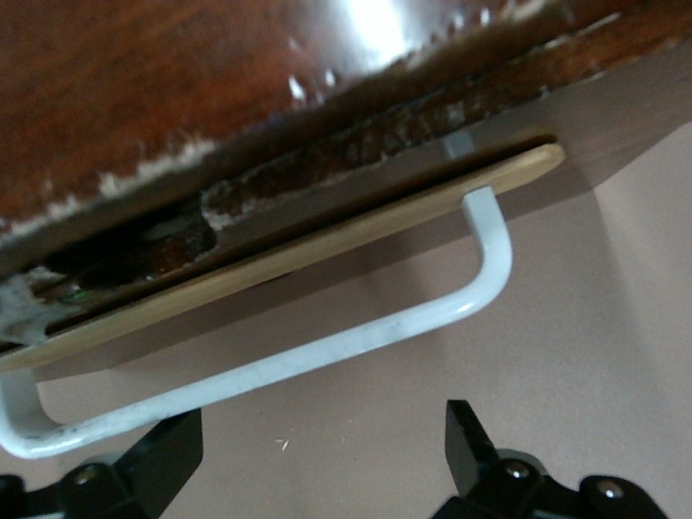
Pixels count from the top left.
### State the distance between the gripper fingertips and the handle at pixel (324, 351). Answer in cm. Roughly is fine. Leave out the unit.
7

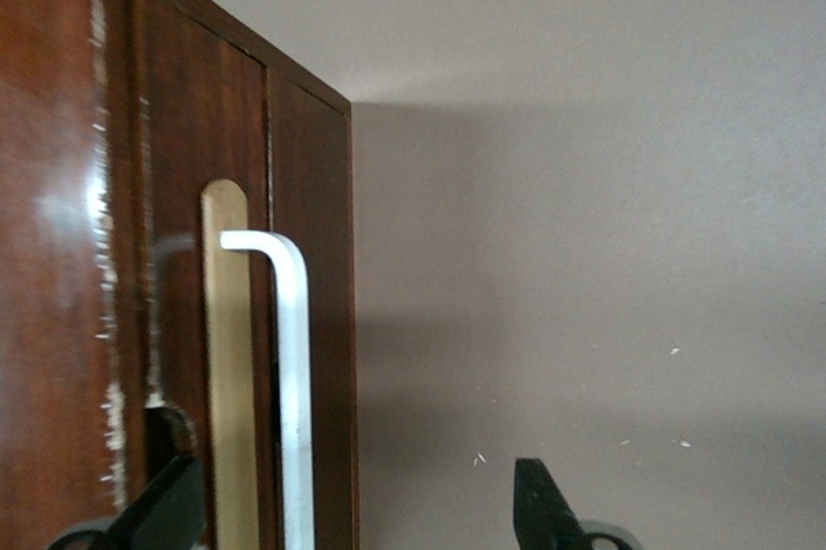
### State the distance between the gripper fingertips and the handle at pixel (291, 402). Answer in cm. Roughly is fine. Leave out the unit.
5

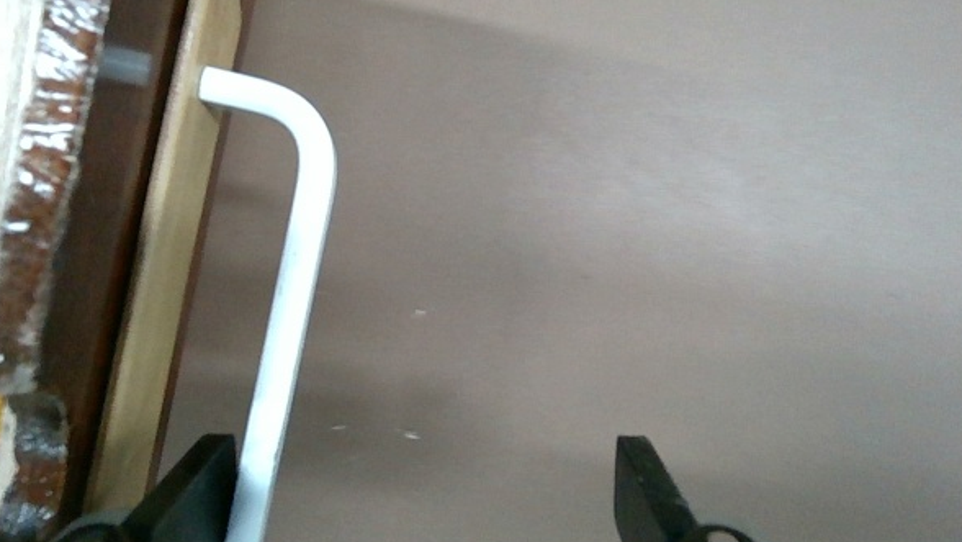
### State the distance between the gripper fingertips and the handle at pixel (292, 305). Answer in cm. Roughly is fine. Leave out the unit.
6

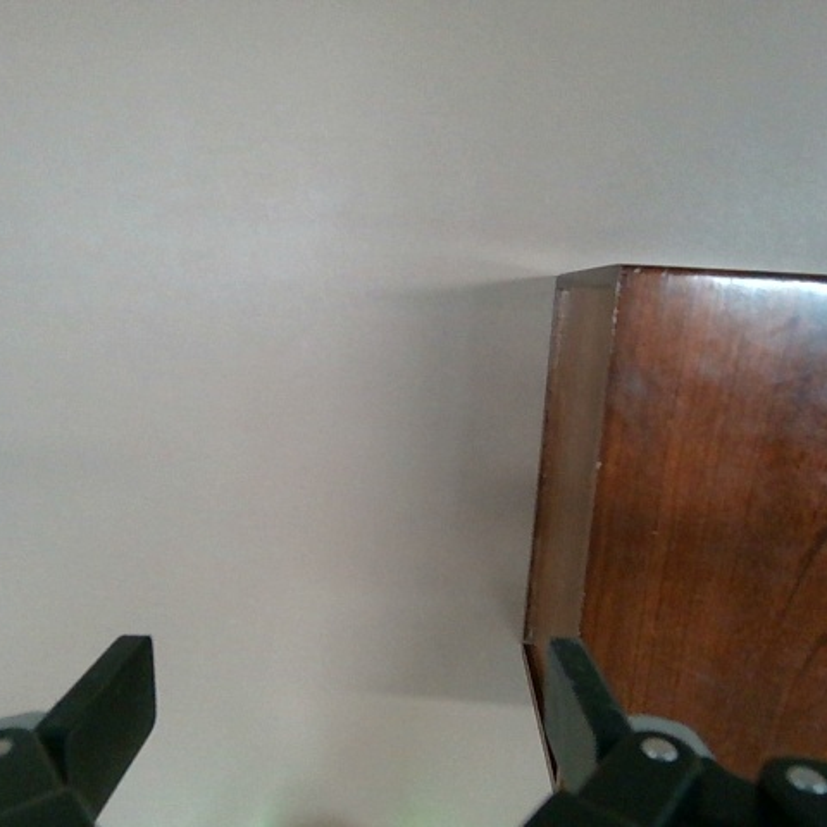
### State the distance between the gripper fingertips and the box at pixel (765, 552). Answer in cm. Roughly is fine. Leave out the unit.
32

